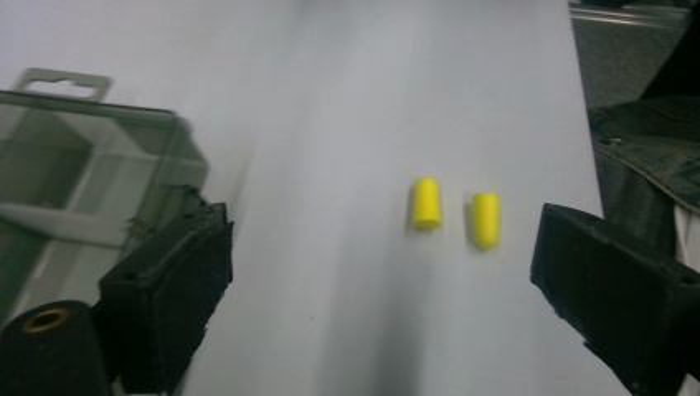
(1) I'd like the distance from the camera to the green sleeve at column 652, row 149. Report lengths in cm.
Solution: Approximately 27.7 centimeters.
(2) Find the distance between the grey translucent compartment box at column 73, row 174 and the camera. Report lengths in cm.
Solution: Approximately 17.3 centimeters.
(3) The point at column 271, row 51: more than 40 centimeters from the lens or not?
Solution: No.
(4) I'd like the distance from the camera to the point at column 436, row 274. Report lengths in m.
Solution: Approximately 0.164 meters.
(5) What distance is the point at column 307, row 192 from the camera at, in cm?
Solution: Approximately 18.0 centimeters.
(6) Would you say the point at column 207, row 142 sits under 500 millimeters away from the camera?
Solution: Yes.
